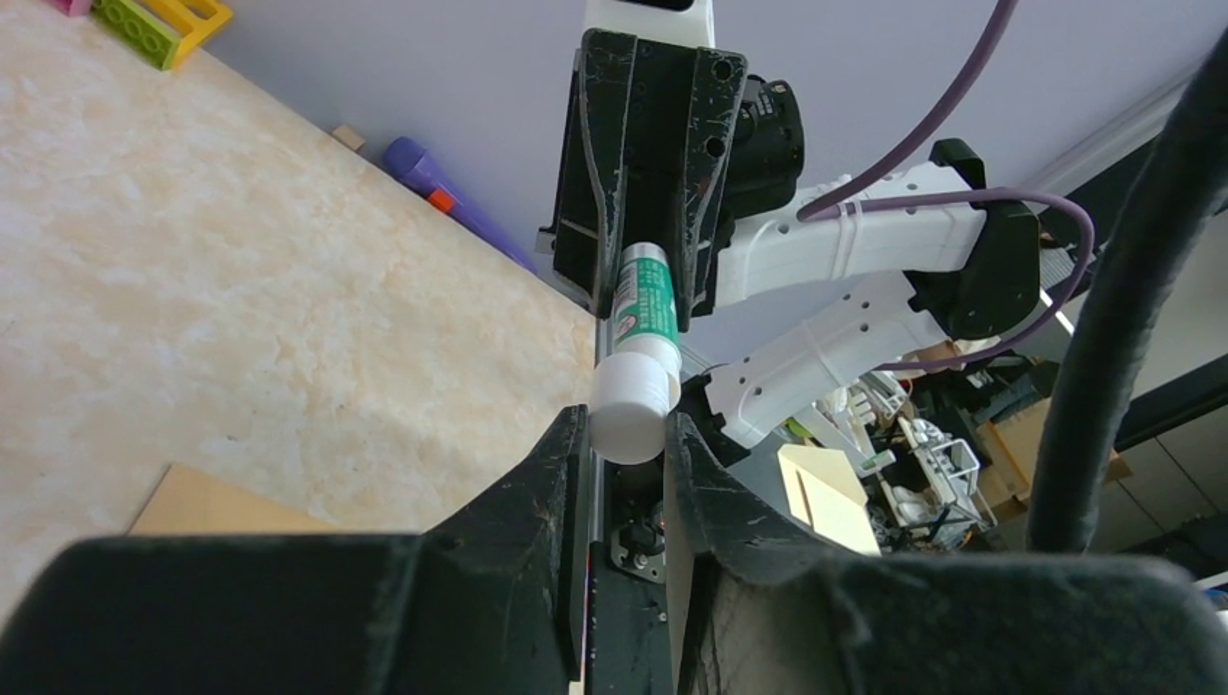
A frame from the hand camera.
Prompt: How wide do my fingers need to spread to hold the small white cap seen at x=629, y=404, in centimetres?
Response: 1.9 cm

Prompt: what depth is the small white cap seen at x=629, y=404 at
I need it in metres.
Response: 0.144 m

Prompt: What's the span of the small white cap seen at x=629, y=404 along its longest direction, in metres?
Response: 0.027 m

